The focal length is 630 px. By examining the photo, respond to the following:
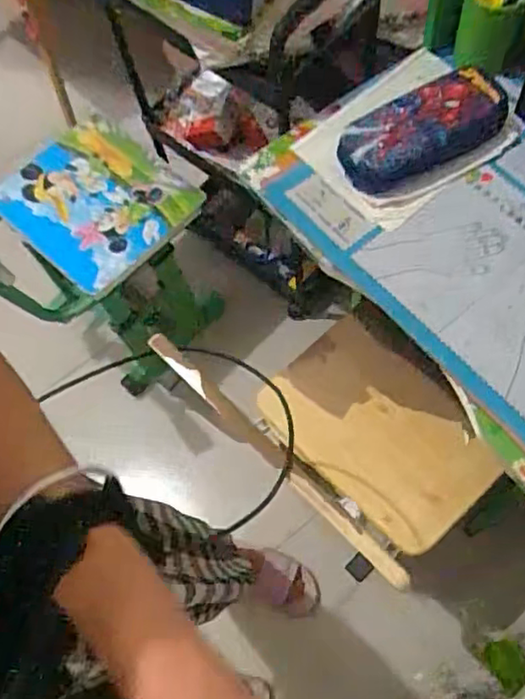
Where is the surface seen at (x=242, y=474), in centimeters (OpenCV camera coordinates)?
(-4.2, 27.0, 133.0)

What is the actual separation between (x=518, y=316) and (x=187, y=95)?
0.806 meters

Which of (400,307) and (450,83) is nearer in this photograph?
(400,307)

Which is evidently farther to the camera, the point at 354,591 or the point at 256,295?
the point at 256,295

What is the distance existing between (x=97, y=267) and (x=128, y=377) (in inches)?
11.31

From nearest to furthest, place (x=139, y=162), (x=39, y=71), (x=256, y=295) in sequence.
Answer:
(x=139, y=162), (x=256, y=295), (x=39, y=71)

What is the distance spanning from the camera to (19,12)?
4.931ft

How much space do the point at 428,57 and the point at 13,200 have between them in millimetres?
720

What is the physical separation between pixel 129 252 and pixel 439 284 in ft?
1.794

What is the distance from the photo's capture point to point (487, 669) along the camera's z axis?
3.474 feet

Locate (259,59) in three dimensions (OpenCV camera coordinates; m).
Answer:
(-0.001, -0.387, 0.909)

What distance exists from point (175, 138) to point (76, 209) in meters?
0.219

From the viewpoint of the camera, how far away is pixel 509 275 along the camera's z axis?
766 mm

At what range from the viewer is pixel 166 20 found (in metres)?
0.888

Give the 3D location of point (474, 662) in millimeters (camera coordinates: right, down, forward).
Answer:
(392, 578, 1074)

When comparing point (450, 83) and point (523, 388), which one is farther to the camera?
point (450, 83)

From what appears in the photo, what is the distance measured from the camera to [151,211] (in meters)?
1.135

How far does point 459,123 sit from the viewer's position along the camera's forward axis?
83.7 cm

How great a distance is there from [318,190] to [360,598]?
802 mm

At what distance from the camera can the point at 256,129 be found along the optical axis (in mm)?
1120

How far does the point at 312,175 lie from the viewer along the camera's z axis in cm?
84.5

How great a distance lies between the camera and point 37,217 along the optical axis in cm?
114.4

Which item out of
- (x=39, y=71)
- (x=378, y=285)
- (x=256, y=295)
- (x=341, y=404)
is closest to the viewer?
(x=378, y=285)
